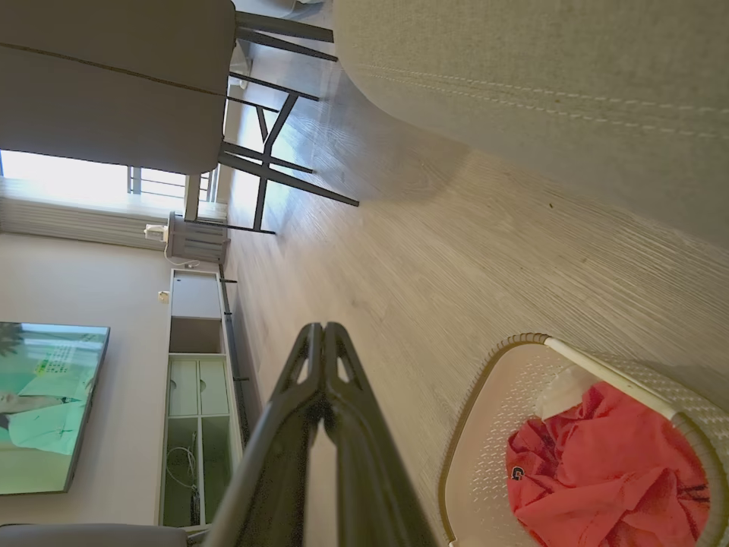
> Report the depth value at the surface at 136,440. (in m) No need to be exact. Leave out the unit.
1.86
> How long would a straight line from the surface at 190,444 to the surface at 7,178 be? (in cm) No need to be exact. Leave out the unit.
310
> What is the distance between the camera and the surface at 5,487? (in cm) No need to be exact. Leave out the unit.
143
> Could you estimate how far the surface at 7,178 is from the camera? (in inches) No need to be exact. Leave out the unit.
115
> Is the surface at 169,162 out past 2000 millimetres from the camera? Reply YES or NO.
NO
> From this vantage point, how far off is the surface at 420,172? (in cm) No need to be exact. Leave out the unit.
83
